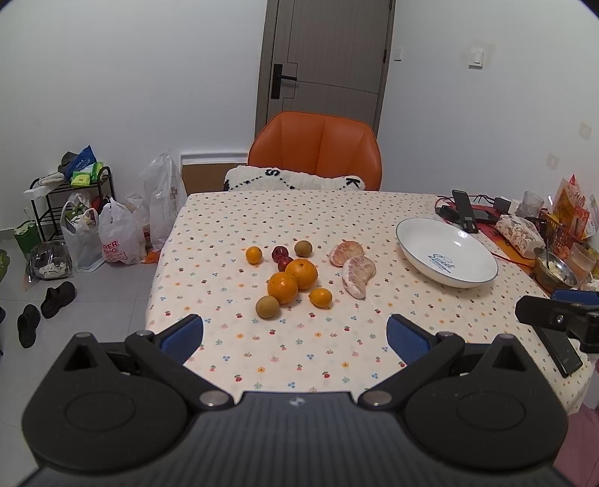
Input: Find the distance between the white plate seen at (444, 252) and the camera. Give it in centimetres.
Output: About 48.7 centimetres
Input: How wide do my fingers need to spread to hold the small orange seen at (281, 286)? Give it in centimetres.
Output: About 3.8 centimetres
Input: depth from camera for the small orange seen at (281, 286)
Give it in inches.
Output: About 13.2 inches
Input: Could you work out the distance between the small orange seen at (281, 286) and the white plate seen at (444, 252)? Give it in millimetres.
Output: About 342 millimetres
